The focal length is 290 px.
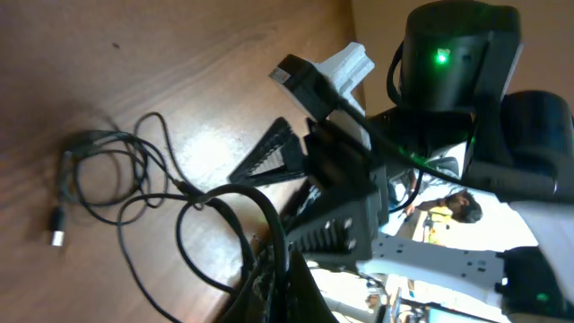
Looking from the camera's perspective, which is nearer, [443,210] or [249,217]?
[249,217]

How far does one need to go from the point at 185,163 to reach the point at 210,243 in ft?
0.426

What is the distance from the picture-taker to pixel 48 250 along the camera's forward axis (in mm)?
261

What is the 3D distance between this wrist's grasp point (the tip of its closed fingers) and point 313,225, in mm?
91

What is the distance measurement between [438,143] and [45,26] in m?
0.343

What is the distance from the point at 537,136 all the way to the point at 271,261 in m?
0.226

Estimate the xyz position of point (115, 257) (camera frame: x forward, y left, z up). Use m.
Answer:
(0.312, 0.186, -0.103)

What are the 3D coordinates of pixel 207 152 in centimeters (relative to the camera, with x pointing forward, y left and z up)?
(40.7, 11.2, 1.4)

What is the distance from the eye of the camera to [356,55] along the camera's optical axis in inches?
7.28

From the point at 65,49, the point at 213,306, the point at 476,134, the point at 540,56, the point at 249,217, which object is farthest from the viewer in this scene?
the point at 540,56

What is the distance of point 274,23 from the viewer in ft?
1.649

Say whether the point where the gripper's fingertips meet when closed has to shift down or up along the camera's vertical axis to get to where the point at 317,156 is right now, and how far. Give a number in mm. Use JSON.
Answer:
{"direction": "up", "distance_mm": 38}

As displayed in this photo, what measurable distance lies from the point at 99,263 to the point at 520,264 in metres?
0.496

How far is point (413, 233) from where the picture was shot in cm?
282.3

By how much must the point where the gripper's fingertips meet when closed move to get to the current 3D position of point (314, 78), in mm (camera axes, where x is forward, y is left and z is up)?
(90, -18, 87)

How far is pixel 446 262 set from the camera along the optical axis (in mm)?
410

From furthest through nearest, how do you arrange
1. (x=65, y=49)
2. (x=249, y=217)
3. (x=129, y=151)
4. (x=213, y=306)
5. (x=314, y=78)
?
(x=249, y=217) → (x=213, y=306) → (x=129, y=151) → (x=65, y=49) → (x=314, y=78)

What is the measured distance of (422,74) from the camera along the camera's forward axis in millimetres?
207

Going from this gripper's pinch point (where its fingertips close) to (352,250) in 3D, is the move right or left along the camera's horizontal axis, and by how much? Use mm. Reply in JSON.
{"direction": "right", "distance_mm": 46}

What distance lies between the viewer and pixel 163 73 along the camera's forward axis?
0.339 meters

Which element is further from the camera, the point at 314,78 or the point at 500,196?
the point at 500,196

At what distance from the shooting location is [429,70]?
0.203 metres

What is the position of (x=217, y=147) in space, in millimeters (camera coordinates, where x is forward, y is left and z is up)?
(421, 101, 21)

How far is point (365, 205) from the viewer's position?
179 millimetres

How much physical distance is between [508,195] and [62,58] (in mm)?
392

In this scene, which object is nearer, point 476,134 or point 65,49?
point 476,134
